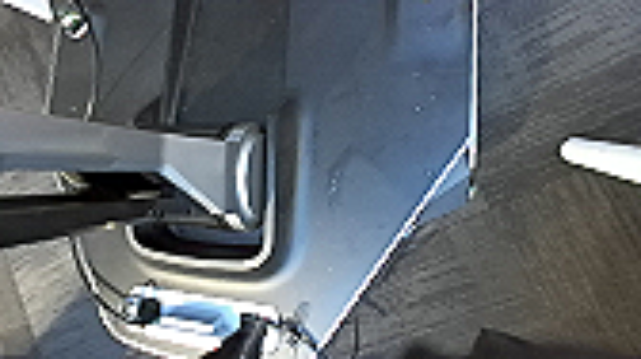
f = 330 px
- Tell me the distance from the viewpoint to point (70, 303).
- roughly 94.7 cm
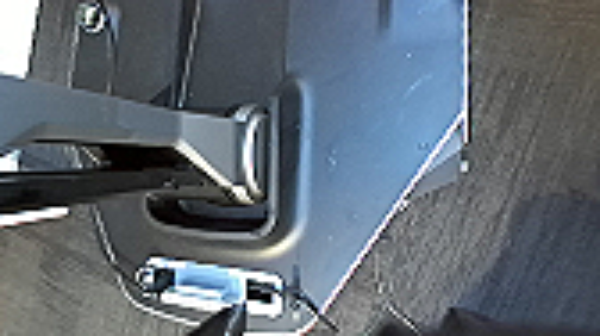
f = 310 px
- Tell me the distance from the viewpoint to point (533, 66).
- roughly 53.3 cm
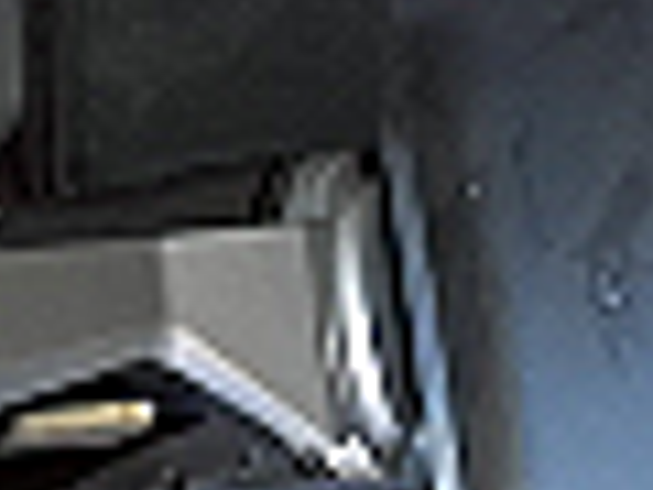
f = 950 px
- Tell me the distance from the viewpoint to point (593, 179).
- roughly 38.2 cm
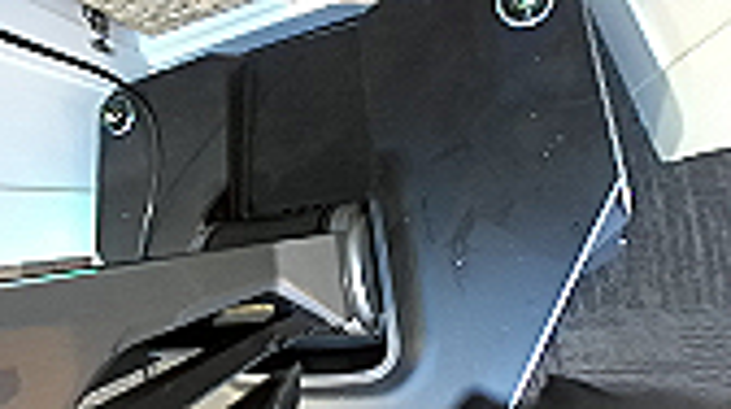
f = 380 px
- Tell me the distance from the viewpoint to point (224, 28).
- roughly 72.1 cm
